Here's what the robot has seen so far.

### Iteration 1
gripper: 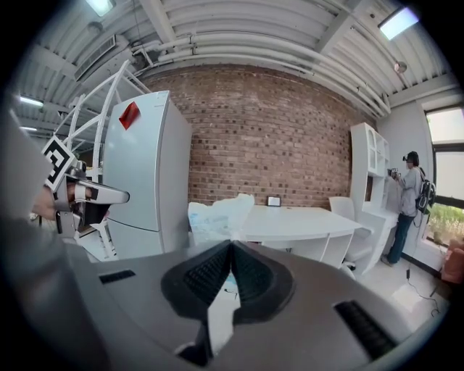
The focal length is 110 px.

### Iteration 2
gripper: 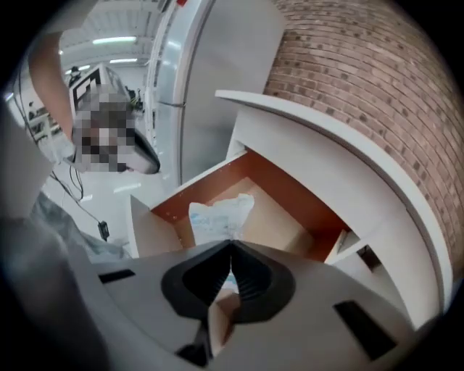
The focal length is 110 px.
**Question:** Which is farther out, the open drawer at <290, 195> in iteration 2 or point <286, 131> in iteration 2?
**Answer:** The open drawer at <290, 195> in iteration 2

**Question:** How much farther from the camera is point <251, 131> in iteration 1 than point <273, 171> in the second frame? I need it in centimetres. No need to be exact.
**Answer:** 85 cm

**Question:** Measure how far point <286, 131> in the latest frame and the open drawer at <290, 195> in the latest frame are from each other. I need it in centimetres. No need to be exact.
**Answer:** Roughly 15 cm

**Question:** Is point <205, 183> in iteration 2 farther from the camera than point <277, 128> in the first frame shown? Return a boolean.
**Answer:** False

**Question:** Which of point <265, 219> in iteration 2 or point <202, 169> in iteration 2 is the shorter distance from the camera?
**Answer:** Point <265, 219> in iteration 2

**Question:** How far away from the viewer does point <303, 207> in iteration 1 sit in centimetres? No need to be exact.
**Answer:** Roughly 120 cm

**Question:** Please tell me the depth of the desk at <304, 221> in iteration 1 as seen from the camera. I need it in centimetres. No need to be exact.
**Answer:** Roughly 74 cm

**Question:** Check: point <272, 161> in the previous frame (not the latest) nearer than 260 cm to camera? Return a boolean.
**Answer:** True

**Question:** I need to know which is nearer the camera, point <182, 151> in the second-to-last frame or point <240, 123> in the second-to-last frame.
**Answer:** Point <182, 151> in the second-to-last frame

